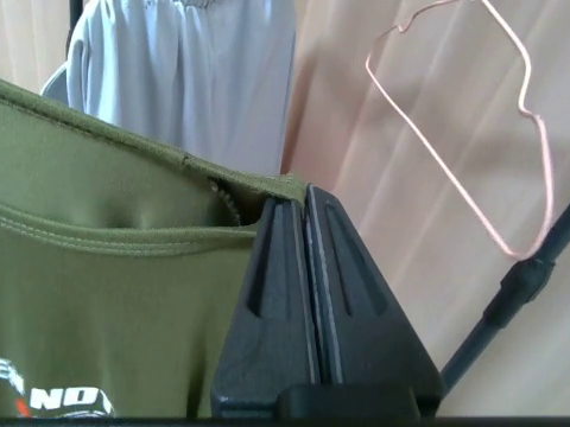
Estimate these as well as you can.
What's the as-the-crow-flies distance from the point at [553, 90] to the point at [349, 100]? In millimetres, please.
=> About 292 mm
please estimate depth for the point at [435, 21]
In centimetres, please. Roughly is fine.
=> About 57 cm
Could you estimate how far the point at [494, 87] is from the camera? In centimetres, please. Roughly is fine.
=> About 58 cm
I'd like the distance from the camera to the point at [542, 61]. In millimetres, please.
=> About 541 mm
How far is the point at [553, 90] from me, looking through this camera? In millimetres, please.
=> About 551 mm
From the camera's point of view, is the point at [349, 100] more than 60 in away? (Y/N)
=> N
